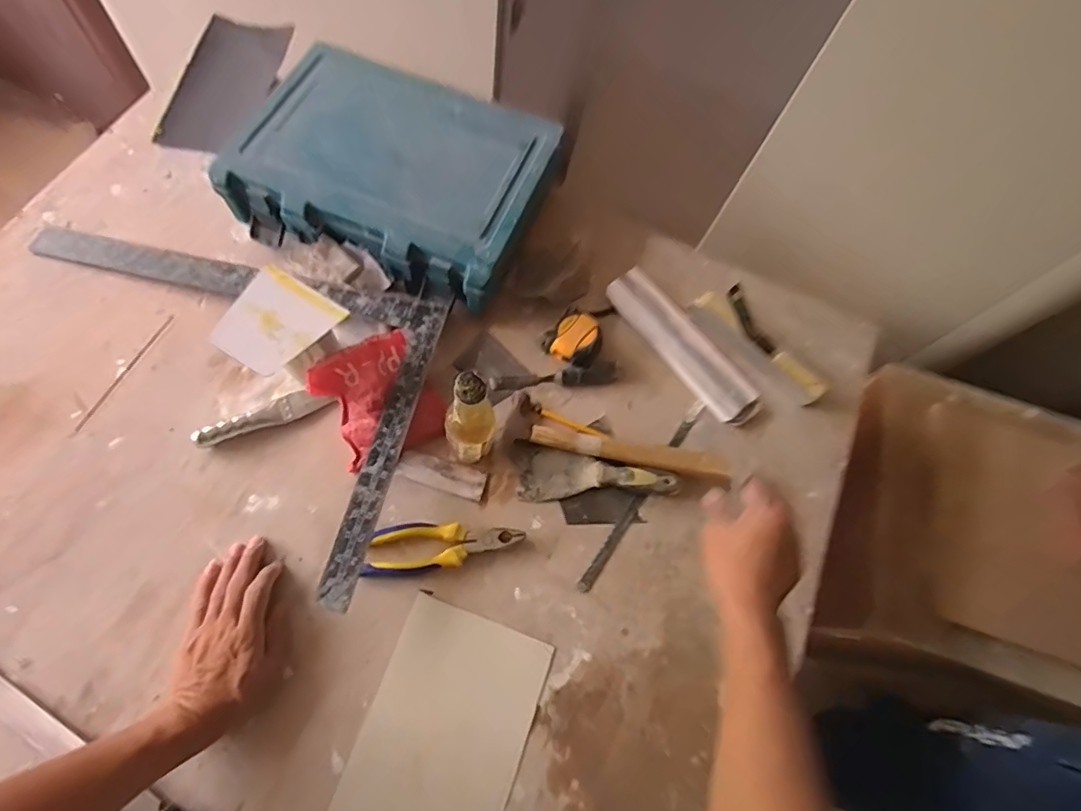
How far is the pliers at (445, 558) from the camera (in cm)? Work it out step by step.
Opposite edges: (370, 548), (526, 533)
Actual size parallel to the image plane ≈ 18.8 cm
Apparent size = √((526 - 370)² + (548 - 533)²) = 157 px
Focal length ≈ 520 px
Distance from the camera = focal length × actual size / apparent size = 520 × 18.8 / 157 = 62.3 cm
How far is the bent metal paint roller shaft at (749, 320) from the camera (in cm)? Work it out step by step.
Opposite edges: (730, 287), (771, 356)
Actual size parallel to the image plane ≈ 11.2 cm
Apparent size = √((771 - 730)² + (356 - 287)²) = 80 px
Distance from the camera = focal length × actual size / apparent size = 520 × 11.2 / 80 = 72.8 cm
